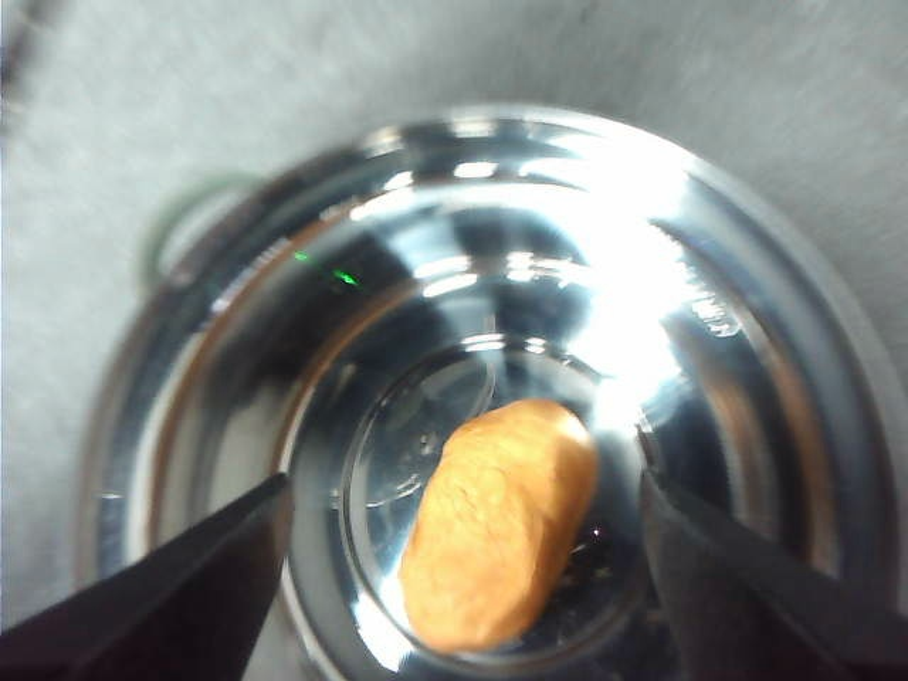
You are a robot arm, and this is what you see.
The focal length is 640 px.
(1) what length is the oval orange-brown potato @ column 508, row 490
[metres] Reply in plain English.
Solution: End to end, the oval orange-brown potato @ column 508, row 490 spans about 0.088 metres.
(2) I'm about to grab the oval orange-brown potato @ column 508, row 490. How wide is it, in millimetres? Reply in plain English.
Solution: The real width of the oval orange-brown potato @ column 508, row 490 is roughly 53 millimetres.
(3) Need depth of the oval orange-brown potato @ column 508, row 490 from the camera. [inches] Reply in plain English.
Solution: From the viewpoint of this photo, the oval orange-brown potato @ column 508, row 490 is 8.3 inches away.
